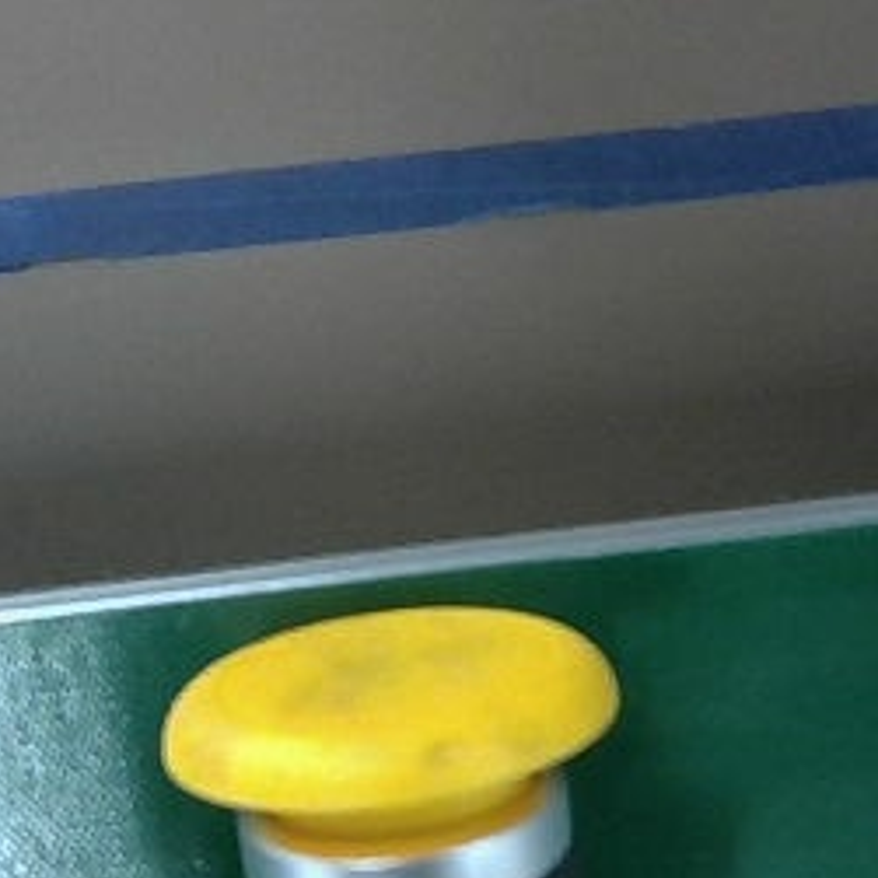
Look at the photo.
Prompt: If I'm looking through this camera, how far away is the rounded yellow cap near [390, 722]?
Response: About 5.7 in from the camera.

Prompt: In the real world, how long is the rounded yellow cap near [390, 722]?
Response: It's 1.7 in long.

